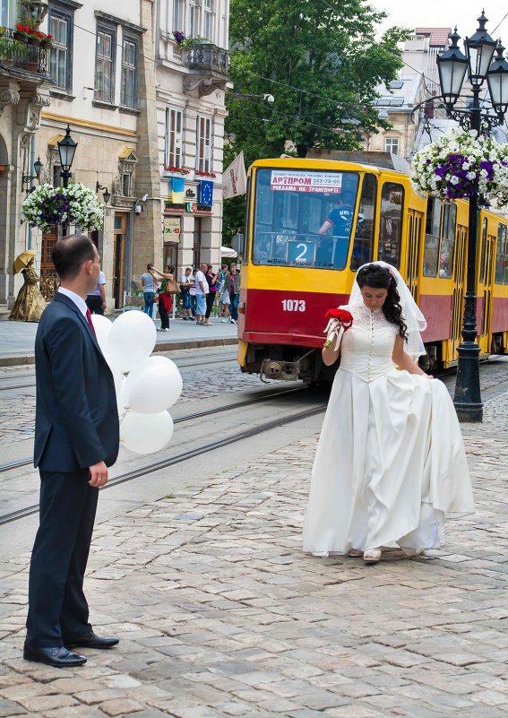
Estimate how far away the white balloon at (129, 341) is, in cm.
564.5
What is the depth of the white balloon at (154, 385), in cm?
557.4
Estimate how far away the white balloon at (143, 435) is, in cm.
568.8
